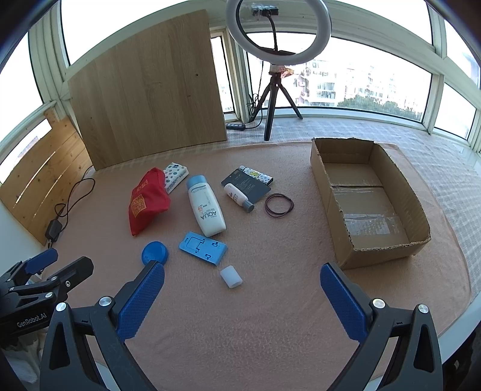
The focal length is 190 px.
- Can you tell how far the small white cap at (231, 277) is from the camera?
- Depth: 24.6 cm.
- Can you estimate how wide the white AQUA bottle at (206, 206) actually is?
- Probably around 4.7 cm.
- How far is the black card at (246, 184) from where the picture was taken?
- Looks like 36.5 cm.
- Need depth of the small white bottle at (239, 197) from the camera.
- Approximately 33.1 cm.
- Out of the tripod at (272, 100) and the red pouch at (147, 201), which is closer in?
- the red pouch
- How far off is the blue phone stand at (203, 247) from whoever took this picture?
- The depth is 28.7 cm.
